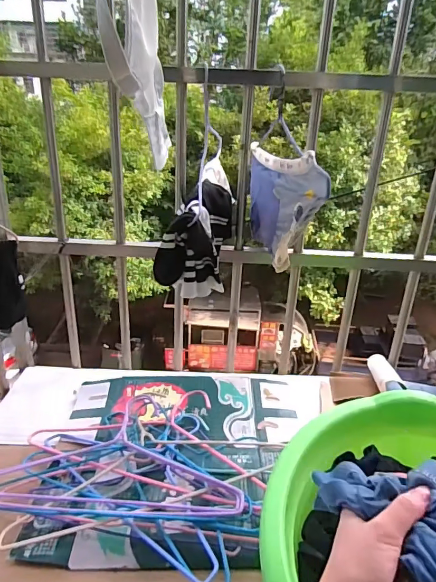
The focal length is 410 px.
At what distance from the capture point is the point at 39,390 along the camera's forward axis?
0.950 m

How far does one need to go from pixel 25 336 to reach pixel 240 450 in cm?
53.0

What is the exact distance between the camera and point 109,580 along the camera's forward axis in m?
0.524

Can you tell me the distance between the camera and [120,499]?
0.611m

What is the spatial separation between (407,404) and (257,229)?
434mm

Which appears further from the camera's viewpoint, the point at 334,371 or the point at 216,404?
the point at 334,371

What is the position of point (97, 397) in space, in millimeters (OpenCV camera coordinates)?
(-238, 210, 823)

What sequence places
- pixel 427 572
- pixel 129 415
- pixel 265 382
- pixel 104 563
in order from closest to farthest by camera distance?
pixel 427 572 < pixel 104 563 < pixel 129 415 < pixel 265 382

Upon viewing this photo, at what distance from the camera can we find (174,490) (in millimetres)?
619

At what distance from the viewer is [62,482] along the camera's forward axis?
64.8 cm

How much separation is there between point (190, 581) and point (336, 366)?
0.541 metres

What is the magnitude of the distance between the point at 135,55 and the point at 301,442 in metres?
0.466

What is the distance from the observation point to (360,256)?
2.657ft

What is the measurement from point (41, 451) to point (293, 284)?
54.7cm

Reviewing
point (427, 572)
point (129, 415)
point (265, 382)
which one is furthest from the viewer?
point (265, 382)

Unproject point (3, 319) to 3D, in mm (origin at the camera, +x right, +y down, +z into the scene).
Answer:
(-335, 45, 643)

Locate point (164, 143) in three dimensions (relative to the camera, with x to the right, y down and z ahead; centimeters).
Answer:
(-6.6, -18.2, 50.6)

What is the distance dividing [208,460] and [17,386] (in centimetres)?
47.7

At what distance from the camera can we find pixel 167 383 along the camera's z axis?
0.831 meters

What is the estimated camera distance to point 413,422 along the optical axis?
56.2 centimetres

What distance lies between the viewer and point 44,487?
2.101 ft

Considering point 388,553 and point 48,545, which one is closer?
point 388,553

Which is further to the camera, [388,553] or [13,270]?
[13,270]
